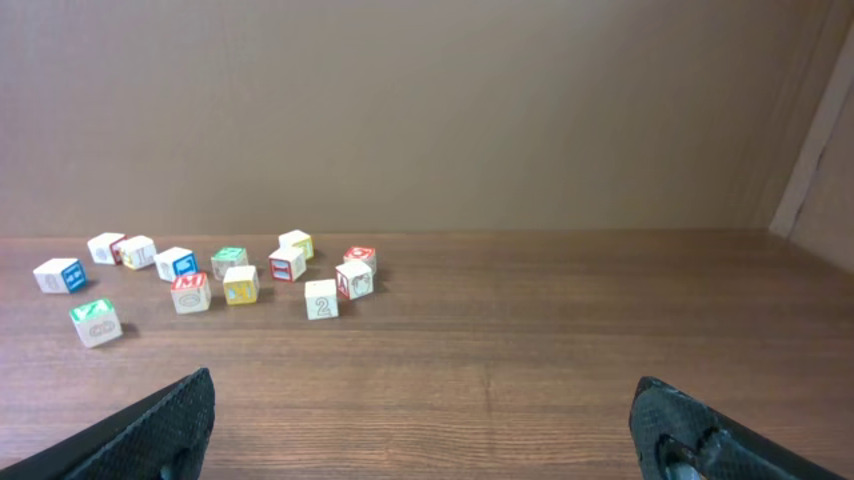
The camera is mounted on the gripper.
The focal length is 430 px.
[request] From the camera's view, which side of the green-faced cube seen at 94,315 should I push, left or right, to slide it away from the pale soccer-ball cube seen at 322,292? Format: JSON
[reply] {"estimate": "right"}
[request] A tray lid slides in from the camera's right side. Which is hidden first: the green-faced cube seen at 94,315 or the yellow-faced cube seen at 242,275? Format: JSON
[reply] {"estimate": "the yellow-faced cube"}
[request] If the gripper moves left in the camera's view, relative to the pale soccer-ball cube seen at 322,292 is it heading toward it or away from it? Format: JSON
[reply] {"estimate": "toward it"}
